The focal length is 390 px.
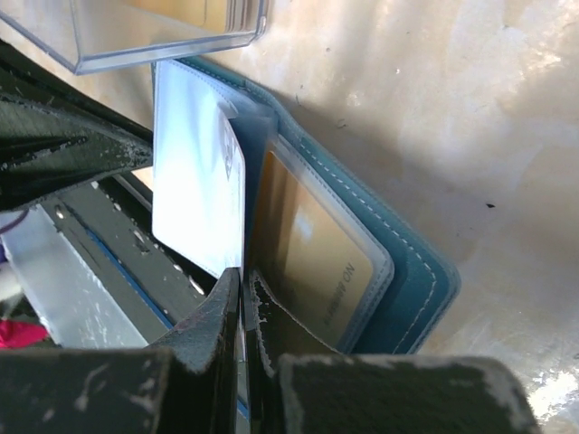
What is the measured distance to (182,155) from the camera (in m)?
0.172

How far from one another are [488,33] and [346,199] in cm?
5.4

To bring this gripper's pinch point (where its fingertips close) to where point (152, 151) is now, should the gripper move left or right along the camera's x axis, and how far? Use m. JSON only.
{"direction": "left", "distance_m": 0.051}

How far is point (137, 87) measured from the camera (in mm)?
196

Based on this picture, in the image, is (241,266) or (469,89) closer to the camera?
(469,89)

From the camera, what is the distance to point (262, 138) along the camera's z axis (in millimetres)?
134

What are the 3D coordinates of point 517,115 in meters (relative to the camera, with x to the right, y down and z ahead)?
(0.050, -0.023, 0.091)

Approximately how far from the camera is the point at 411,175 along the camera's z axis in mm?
114

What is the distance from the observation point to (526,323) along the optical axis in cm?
10.7

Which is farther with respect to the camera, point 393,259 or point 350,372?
point 393,259

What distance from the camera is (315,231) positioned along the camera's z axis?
5.10 inches

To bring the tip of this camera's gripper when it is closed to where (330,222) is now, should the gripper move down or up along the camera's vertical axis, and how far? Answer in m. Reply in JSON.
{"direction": "up", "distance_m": 0.020}

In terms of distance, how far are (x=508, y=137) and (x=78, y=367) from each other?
0.098 m

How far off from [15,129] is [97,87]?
0.261 ft

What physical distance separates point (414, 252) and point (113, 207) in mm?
232

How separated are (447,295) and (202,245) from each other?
0.113m

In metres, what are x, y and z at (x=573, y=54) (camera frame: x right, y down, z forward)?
(0.055, -0.032, 0.082)

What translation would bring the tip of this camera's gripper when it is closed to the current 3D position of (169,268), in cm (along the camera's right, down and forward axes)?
(-6.0, 1.1, 9.8)

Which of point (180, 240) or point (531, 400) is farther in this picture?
point (180, 240)

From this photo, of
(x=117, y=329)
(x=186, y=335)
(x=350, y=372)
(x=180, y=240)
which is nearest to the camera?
(x=350, y=372)

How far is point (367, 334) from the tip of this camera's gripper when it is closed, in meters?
0.050

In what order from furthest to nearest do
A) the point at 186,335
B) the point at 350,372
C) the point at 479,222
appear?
the point at 479,222 → the point at 186,335 → the point at 350,372

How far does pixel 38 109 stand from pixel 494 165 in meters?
0.165

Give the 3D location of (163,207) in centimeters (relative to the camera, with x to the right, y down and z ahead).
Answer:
(-6.5, -0.5, 19.5)

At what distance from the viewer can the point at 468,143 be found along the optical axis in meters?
0.101

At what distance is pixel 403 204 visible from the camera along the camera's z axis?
119mm

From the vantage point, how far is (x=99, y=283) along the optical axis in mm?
356
